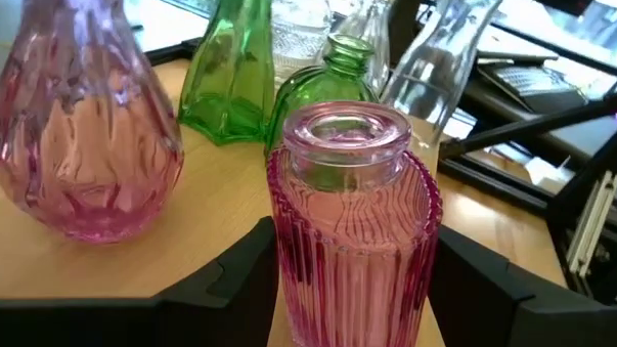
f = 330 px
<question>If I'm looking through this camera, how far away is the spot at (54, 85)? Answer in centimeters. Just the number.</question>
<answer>9.9</answer>
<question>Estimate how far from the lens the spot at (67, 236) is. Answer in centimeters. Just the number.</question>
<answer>13.4</answer>
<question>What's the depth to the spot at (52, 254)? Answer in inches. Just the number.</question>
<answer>5.1</answer>
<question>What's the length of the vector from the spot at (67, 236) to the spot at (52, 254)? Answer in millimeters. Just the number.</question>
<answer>8</answer>
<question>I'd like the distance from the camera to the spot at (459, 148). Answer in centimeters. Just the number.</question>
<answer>53.6</answer>
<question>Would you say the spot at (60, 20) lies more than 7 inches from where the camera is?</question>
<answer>No.</answer>
